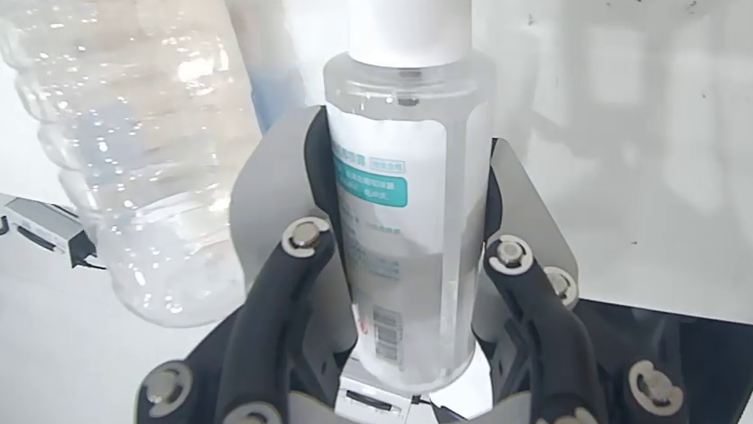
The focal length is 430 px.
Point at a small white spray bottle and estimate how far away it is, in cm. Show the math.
Pixel: (409, 92)
Edge pixels: (325, 90), (494, 90)
Size in pixels = 494 - 325 = 169 px
True size ≈ 3.8 cm
Depth = focal length × true size / size in pixels = 430 × 3.8 / 169 = 9.7 cm
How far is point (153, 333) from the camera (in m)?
1.40
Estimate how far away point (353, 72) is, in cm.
9.3
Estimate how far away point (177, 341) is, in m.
1.40
